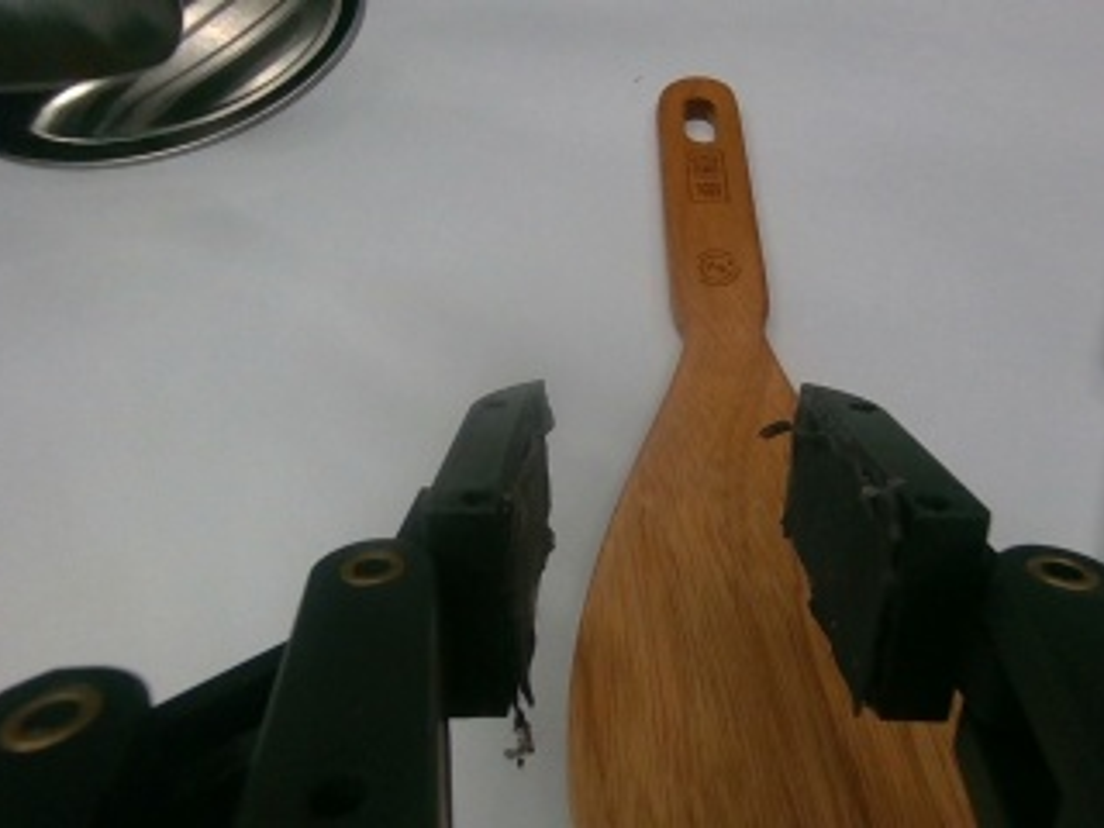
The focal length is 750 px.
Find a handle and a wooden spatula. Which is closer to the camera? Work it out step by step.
Handle: at (715, 263), depth ≈ 19.5 cm
Wooden spatula: at (722, 740), depth ≈ 14.1 cm
Compare the depths: 14.1 < 19.5
Closer: wooden spatula
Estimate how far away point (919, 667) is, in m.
0.077
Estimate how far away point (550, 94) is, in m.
0.239
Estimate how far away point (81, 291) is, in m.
0.206
